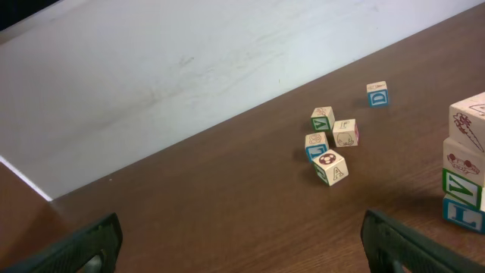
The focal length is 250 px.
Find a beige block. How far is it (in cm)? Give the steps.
Pixel: (345, 132)
Opposite edges: (344, 120), (347, 145)
Apparent span = sqrt((347 - 344)**2 + (145 - 120)**2) = 25 px
Physical span ~ 3.7 cm
Distance from the camera = focal length * physical span / apparent span = 250 * 3.7 / 25 = 37.0 cm
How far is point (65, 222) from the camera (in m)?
0.538
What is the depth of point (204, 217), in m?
0.370
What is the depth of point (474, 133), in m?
0.167
